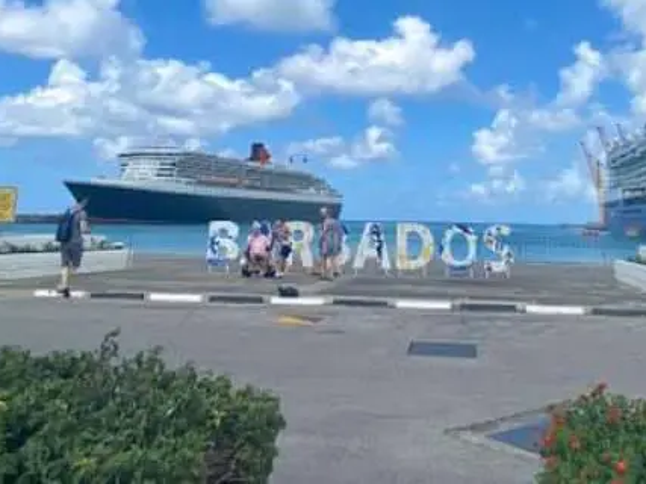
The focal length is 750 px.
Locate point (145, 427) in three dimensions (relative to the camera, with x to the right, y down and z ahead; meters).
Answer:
(-0.50, 0.54, 2.27)

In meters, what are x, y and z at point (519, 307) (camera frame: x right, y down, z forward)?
(3.26, 1.09, 11.96)

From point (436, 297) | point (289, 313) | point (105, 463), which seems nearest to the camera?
point (105, 463)

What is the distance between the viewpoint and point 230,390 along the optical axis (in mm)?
2829

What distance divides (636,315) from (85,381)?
10.4 metres

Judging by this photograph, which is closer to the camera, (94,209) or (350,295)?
(350,295)

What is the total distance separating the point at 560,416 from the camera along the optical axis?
2.93m

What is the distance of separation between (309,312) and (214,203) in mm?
70379

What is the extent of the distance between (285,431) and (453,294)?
1051cm

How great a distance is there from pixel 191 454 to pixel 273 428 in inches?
28.2

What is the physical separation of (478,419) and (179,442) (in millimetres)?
3236

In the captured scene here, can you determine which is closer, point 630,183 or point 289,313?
point 289,313

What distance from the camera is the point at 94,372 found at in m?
2.90

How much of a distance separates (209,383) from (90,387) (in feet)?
1.35

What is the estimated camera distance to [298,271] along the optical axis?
21090 mm

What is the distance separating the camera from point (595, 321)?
34.9 ft

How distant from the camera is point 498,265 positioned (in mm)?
19685

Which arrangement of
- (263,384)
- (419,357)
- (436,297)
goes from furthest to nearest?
(436,297) → (419,357) → (263,384)

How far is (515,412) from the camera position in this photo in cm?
519

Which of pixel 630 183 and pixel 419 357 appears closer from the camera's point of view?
pixel 419 357

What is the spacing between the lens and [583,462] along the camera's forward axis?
8.09 ft

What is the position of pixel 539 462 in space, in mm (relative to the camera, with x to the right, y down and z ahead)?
(1194, 1210, 3970)

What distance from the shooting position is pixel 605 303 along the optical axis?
43.5ft
